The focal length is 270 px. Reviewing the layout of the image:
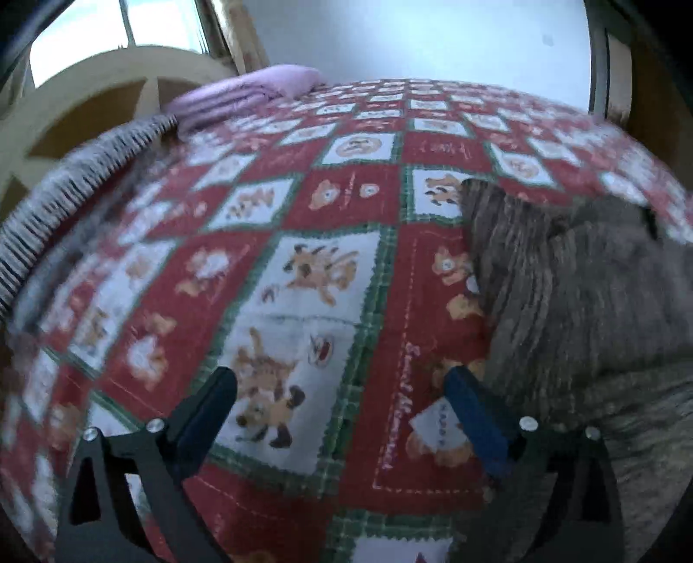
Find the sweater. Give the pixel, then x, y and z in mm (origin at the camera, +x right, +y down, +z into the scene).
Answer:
[563, 295], at (132, -1, 115)

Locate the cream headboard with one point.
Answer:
(87,100)

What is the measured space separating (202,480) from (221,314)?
0.097 meters

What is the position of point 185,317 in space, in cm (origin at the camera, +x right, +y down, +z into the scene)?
(-10.1, 1.4, 15.5)

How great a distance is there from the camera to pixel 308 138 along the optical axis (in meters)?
0.325

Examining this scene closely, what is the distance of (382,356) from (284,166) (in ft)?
0.814

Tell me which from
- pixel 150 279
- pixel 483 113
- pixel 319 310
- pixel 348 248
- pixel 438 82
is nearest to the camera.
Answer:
pixel 319 310

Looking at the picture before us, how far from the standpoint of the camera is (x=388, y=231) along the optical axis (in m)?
0.171

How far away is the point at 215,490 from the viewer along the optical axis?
0.281 feet

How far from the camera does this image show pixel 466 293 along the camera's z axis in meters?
0.130

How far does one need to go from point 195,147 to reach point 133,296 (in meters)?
0.487

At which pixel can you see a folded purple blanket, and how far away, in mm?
[247, 93], 588 mm

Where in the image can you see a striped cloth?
(78, 173)

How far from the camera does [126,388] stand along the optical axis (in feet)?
0.408

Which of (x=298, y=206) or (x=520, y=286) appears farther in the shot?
(x=298, y=206)

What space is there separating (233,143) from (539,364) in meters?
0.531

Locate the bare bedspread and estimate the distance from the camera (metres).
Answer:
(303, 282), 0.155 metres

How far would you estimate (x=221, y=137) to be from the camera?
47.7 cm

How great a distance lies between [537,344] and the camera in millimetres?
101

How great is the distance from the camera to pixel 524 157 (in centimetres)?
23.7

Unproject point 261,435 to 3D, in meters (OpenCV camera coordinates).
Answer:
(-0.034, 0.061, 0.101)

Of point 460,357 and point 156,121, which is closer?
point 460,357
